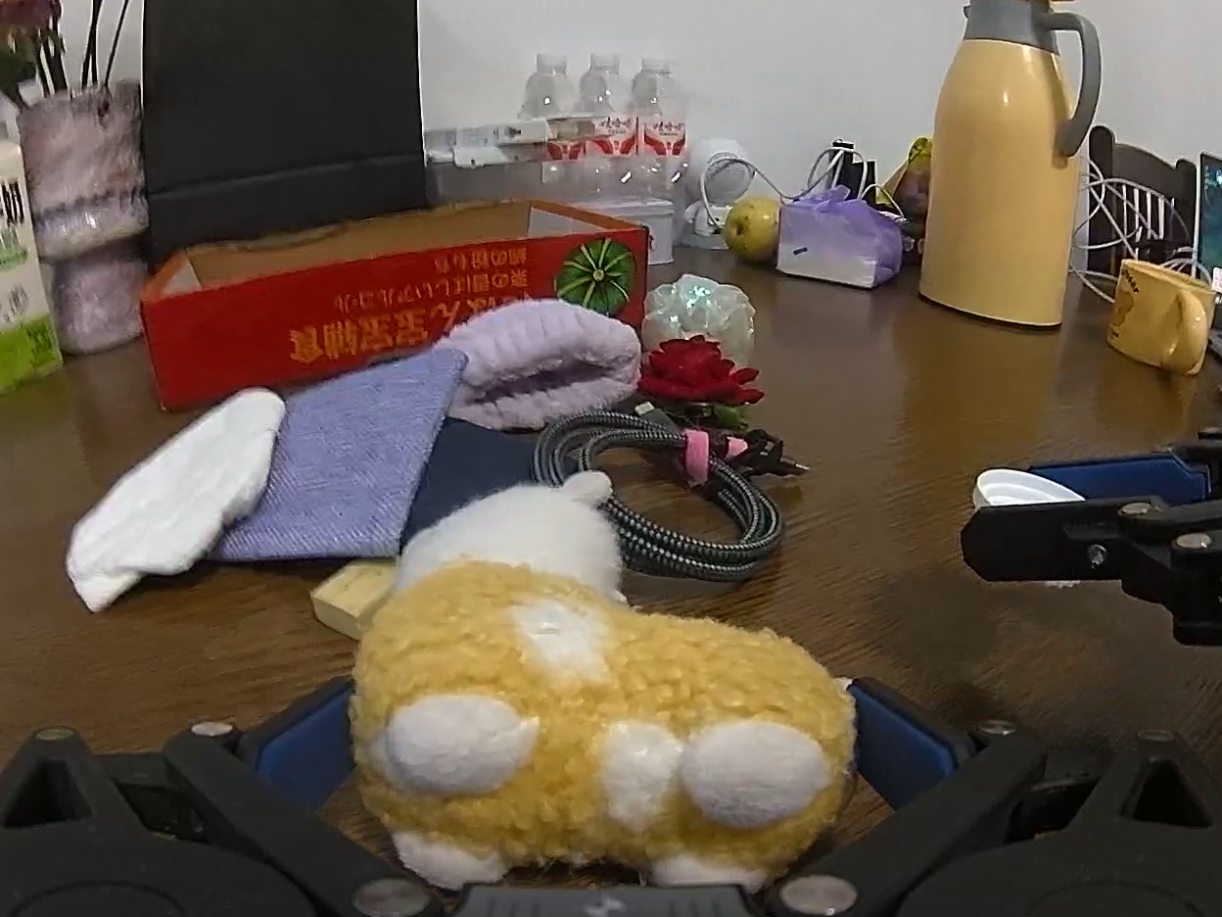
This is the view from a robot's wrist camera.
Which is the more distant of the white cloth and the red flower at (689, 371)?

red flower

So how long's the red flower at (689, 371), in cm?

5.6

